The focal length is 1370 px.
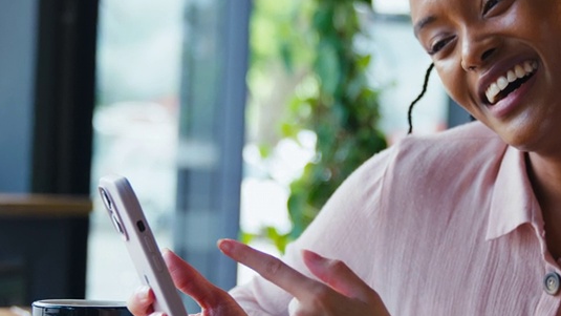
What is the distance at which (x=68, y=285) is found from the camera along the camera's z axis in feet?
13.4

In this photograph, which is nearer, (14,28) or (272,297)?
(272,297)

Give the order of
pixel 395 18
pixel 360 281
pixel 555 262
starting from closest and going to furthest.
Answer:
pixel 360 281 → pixel 555 262 → pixel 395 18

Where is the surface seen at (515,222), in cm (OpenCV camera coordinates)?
(32, 9, 183)

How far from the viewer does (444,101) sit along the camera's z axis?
5811mm

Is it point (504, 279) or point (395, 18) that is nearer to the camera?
point (504, 279)

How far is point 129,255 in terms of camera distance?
4.28 feet

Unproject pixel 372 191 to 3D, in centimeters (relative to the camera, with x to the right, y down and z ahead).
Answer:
(13, 5, 197)

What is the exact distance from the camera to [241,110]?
5.05 metres

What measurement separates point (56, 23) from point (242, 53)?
113 centimetres

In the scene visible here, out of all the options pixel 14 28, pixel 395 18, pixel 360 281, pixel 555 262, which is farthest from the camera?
pixel 395 18

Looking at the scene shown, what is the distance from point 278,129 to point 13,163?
6.13ft

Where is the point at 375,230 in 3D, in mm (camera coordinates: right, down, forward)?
(135, 103, 1948)

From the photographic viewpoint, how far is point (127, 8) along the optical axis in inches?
174

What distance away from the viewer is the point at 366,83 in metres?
4.97

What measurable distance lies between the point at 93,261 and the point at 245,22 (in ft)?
3.87

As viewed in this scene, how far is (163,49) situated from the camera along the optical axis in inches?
181

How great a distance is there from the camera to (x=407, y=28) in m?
6.17

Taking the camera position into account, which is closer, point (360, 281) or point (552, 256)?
point (360, 281)

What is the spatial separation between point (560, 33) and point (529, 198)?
0.24m

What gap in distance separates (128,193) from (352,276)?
21cm

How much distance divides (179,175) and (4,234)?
89 centimetres

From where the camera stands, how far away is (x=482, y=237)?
187 centimetres
